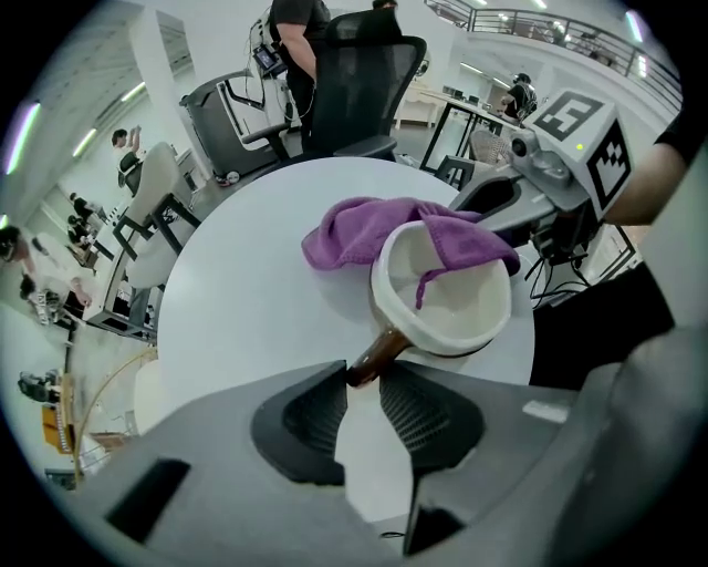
Q1. Seen from the camera, which is farther off, the spot at (x=241, y=246) or the spot at (x=257, y=200)?
A1. the spot at (x=257, y=200)

Q2. Please report the distance between the lens and the spot at (x=247, y=325). Use centimetres.
A2. 16.5 cm

Q3. Guess how far the spot at (x=292, y=347) is from the lens. Use centimetres.
A3. 16.2 cm

Q4. Depth estimate for the spot at (x=297, y=243), please. Use centimetres.
A4. 20.8 cm

Q5. How much farther than the spot at (x=225, y=307) is the spot at (x=415, y=188) from the camera (centimetres)?
A5. 8.4 cm

